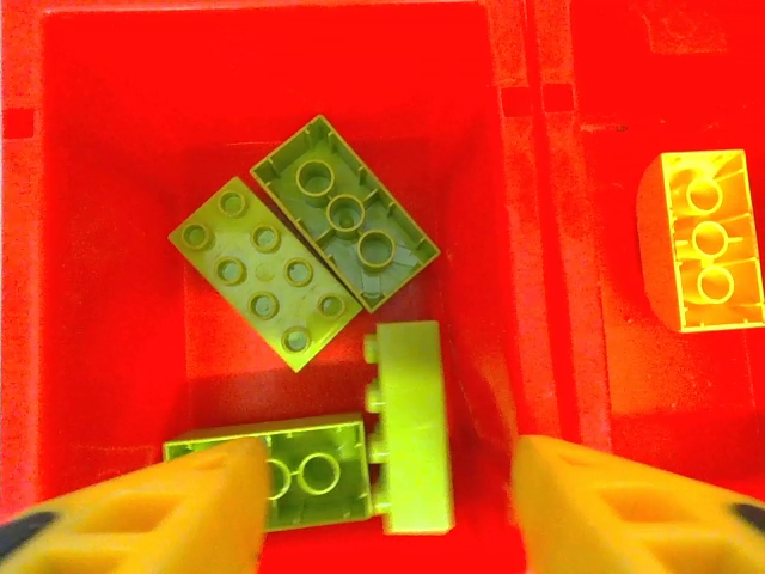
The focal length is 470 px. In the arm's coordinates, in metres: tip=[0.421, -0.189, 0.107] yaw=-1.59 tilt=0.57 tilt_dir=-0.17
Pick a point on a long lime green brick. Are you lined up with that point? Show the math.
Long lime green brick: pixel (360, 230)
Where the gripper would land: (374, 418)
Error right in the picture ≈ -0.003 m
Error up in the picture ≈ 0.062 m
Picture right, in the arm's axes = (cos(yaw), sin(yaw)) = (cos(-1.59), sin(-1.59)) = (-0.019, -1.000)
Picture up, in the arm's axes = (-sin(yaw), cos(yaw)) = (1.000, -0.019)
Move = error right × picture right + error up × picture up = -0.003 × (-0.019, -1.000) + 0.062 × (1.000, -0.019) = (0.062, 0.002) m
Target = tip + move = (0.421, -0.189) + (0.062, 0.002) = (0.483, -0.187) m
Distance to move = √(0.062² + 0.002²) = 0.062 m
Lined up (within 0.02 m)? 0.062 ≥ 0.02, so no
